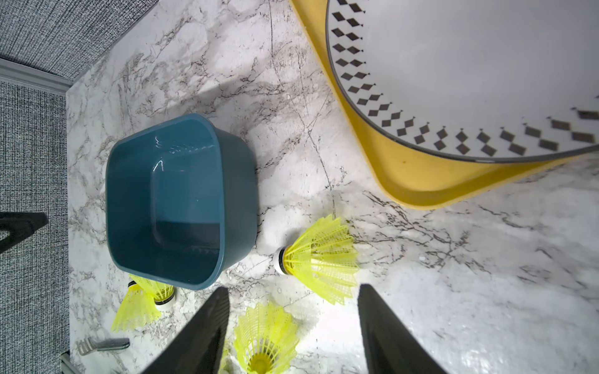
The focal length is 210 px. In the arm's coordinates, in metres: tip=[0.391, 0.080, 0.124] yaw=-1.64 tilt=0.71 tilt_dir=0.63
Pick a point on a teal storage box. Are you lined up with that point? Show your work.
Teal storage box: pixel (182, 190)
Spot straight below the gripper: (352, 247)
Gap right in the picture ~ -0.255 m
Gap up in the picture ~ 0.051 m
Picture right, in the arm's axes = (cos(yaw), sin(yaw)) = (cos(-1.64), sin(-1.64)) = (-0.069, -0.998)
Picture up, in the arm's axes = (-sin(yaw), cos(yaw)) = (0.998, -0.069)
Move = gap right * picture right + gap up * picture up = -0.255 * (-0.069, -0.998) + 0.051 * (0.998, -0.069) = (0.068, 0.251) m
Goal = tip + move = (0.391, 0.080) + (0.068, 0.251) = (0.459, 0.331) m
Length of the move = sqrt(0.068**2 + 0.251**2) = 0.260 m
Lined up (within 0.02 m)? 0.260 >= 0.02, so no
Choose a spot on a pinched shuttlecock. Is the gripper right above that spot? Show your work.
Pinched shuttlecock: pixel (267, 340)
Spot straight below the gripper: (352, 247)
Gap right in the picture ~ -0.084 m
Gap up in the picture ~ -0.095 m
Picture right, in the arm's axes = (cos(yaw), sin(yaw)) = (cos(-1.64), sin(-1.64)) = (-0.069, -0.998)
Picture up, in the arm's axes = (-sin(yaw), cos(yaw)) = (0.998, -0.069)
Move = gap right * picture right + gap up * picture up = -0.084 * (-0.069, -0.998) + (-0.095) * (0.998, -0.069) = (-0.089, 0.090) m
Goal = tip + move = (0.391, 0.080) + (-0.089, 0.090) = (0.302, 0.170) m
Length of the move = sqrt((-0.089)**2 + 0.090**2) = 0.127 m
Lined up (within 0.02 m)? 0.127 >= 0.02, so no
